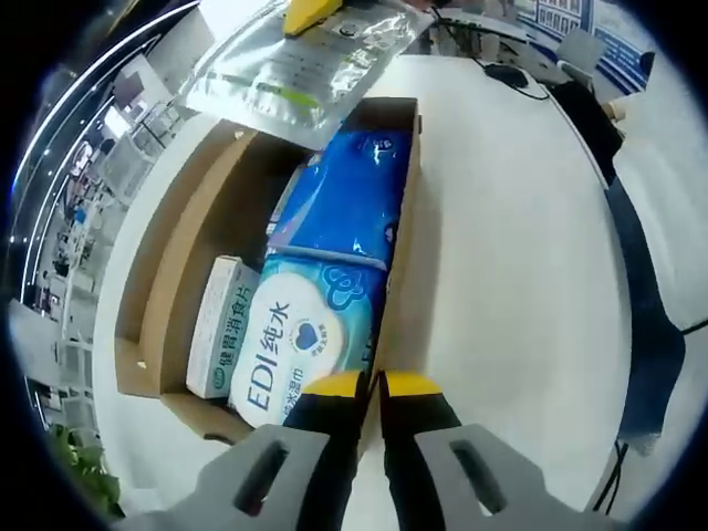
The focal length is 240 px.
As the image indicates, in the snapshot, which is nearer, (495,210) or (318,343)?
(318,343)

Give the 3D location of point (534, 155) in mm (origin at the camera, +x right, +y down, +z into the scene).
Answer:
(220, -148, 224)

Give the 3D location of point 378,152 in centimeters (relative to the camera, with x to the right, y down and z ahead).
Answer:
(0.8, -9.6, 17.8)

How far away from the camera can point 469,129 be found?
0.837 ft

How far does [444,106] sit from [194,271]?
1.252 ft

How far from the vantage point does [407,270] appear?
0.201 m

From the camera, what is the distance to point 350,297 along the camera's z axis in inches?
5.72

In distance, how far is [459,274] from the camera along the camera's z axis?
19.0 centimetres

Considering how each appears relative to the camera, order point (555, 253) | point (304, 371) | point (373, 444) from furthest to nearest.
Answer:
point (555, 253) > point (373, 444) > point (304, 371)

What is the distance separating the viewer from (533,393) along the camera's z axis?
0.139 m

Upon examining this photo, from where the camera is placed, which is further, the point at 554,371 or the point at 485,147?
the point at 485,147

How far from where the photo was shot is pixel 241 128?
0.720ft

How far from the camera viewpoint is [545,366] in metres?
0.145

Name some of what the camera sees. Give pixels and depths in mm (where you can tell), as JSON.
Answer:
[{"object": "open shoe box", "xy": [401, 248]}, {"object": "pale blue wipes pack", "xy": [310, 337], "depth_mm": 130}, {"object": "clear plastic pouch", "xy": [304, 62]}, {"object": "slim white carton", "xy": [219, 326], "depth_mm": 144}, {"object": "darker blue pack", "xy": [354, 205], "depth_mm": 162}, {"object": "white table", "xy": [509, 253], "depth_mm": 188}]

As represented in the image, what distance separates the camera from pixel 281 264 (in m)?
0.163

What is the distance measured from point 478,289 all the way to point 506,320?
37 mm

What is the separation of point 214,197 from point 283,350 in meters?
0.138

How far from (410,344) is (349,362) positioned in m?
0.067
